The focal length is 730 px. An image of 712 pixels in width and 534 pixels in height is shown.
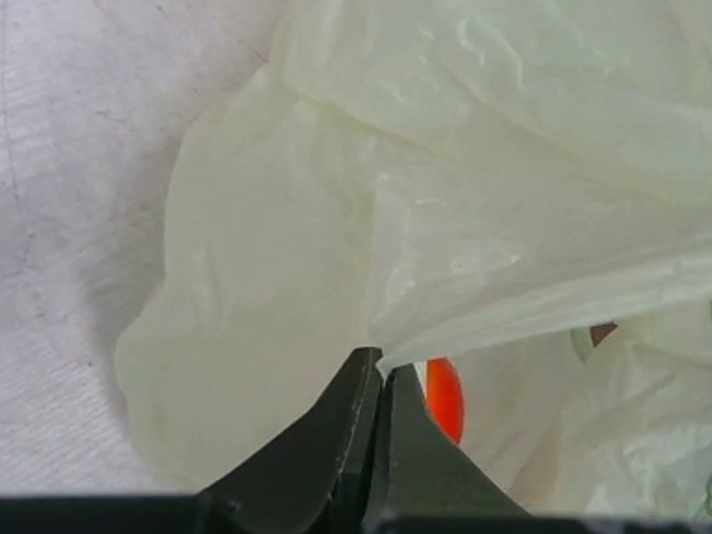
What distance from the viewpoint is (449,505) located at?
75mm

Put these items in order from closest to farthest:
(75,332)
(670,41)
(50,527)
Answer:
(50,527), (670,41), (75,332)

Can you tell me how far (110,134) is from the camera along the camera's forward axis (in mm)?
289

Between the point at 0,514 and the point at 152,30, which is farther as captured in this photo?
the point at 152,30

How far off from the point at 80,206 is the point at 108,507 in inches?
10.65

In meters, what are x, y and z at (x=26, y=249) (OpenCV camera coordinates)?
(-0.122, -0.006, 0.278)

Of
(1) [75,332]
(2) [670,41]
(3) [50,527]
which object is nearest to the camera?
(3) [50,527]

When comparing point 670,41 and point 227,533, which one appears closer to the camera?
point 227,533

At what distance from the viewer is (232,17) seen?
0.31 metres

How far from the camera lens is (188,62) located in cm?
30.0

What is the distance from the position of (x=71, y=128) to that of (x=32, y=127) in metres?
0.01

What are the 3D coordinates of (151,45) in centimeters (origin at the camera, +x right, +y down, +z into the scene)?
(-8.0, -8.6, 29.3)

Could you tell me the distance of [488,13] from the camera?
182 millimetres

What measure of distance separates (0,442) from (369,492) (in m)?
0.24

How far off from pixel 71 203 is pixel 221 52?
0.281ft

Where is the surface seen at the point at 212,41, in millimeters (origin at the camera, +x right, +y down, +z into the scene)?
(-58, -92, 304)

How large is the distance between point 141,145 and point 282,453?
0.23 meters

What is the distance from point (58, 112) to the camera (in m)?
0.28

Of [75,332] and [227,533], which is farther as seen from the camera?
[75,332]

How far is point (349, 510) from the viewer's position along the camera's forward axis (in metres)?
0.07

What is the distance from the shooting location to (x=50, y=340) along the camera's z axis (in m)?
0.28

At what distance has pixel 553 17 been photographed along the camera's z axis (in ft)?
0.60

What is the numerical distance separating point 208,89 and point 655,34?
184mm
